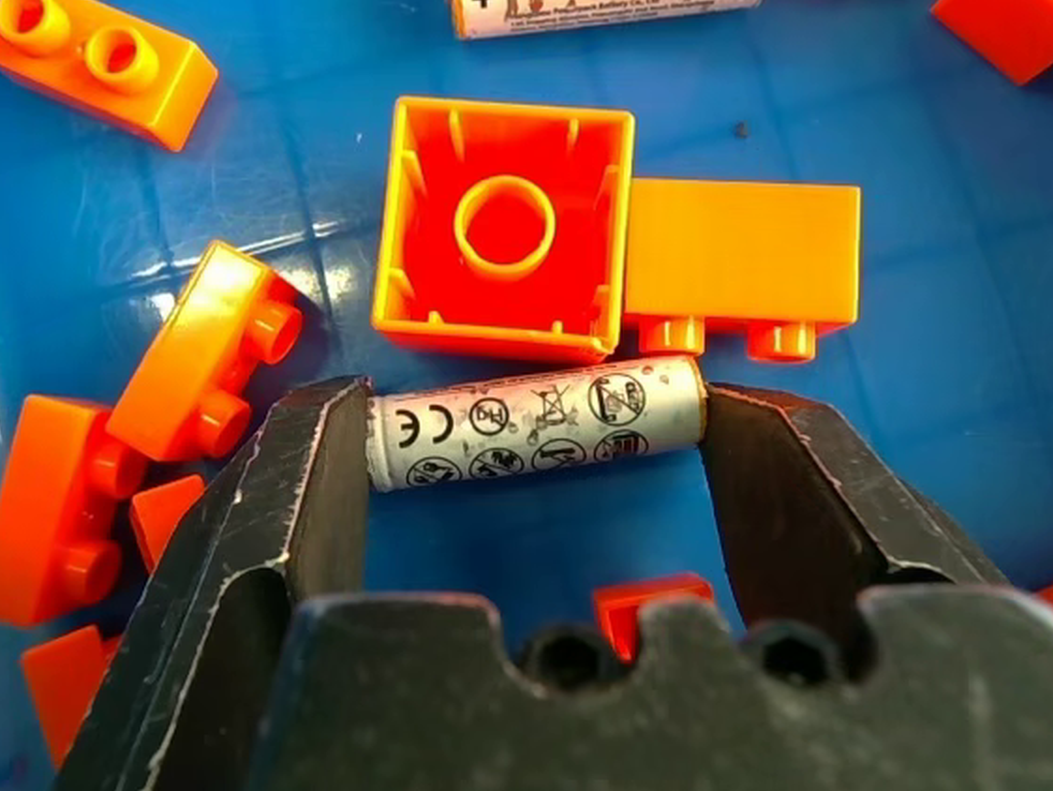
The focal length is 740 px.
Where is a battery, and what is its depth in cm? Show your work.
Location: (604, 413)
Endpoints: (367, 447), (703, 399)
Apparent size = sqrt((703 - 367)^2 + (447 - 399)^2) = 339 px
Actual size: about 4.8 cm
Depth = focal length * actual size / apparent size = 740 * 4.8 / 339 = 10.5 cm
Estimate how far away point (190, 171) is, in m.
0.119
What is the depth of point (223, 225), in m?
0.118
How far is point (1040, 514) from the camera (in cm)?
10.9
